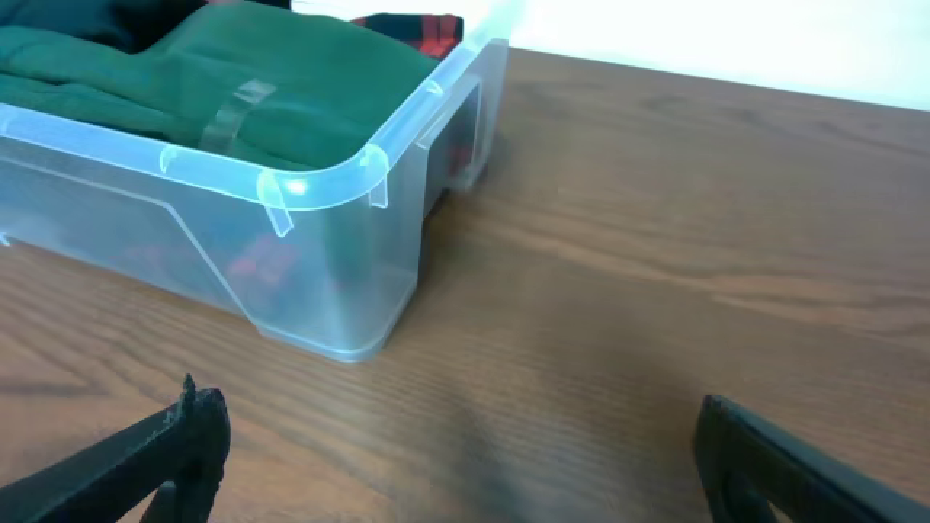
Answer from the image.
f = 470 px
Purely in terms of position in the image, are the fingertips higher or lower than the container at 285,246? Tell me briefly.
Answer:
The fingertips are lower in the image.
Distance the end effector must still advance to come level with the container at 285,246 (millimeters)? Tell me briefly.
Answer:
106 mm along the approach axis.
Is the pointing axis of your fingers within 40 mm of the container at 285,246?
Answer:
no
